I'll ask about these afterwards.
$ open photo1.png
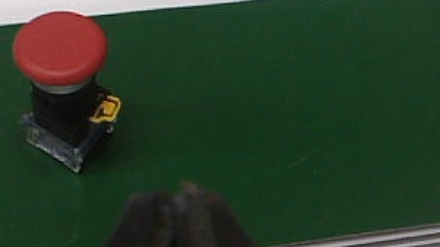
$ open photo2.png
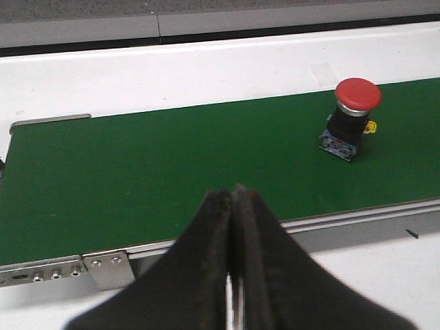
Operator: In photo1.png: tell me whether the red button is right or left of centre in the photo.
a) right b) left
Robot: b) left
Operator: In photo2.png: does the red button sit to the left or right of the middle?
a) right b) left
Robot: a) right
